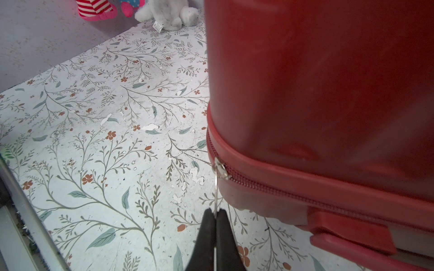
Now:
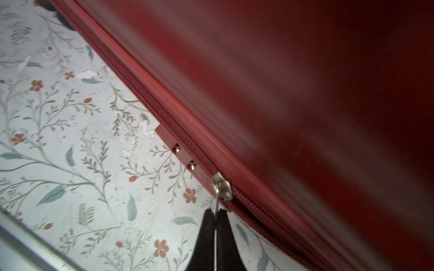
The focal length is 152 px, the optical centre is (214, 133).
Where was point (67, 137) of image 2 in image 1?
[126, 180]
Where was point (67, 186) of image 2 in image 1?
[118, 230]
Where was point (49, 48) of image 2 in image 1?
[125, 108]
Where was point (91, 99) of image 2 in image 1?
[150, 146]
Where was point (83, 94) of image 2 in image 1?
[145, 142]
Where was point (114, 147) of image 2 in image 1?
[166, 192]
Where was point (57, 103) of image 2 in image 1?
[124, 149]
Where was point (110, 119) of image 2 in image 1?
[164, 165]
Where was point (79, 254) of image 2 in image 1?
out of view
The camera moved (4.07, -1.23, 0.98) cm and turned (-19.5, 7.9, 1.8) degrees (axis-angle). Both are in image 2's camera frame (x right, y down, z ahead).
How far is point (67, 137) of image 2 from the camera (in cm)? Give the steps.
Match in image 1: (126, 180)
Lens distortion: small
Corrected for the turn = (126, 180) rotated by (19.5, -7.9, -1.8) degrees = (102, 132)
Shift in x = 102 - 67 = 35 px
Pixels from centre = 102 - 214 = -112 px
Depth = (focal length · move right - pixels from centre · move ahead) / shift = (152 · 4.07 - (-112) · 0.98) / 35 = (618.64 - (-109.76)) / 35 = 728.4 / 35 = 20.8 cm
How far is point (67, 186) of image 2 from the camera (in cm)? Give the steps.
Match in image 1: (118, 230)
Lens distortion: small, but non-square pixels can throw off triangulation
Depth by eye ≈ 19.6 cm
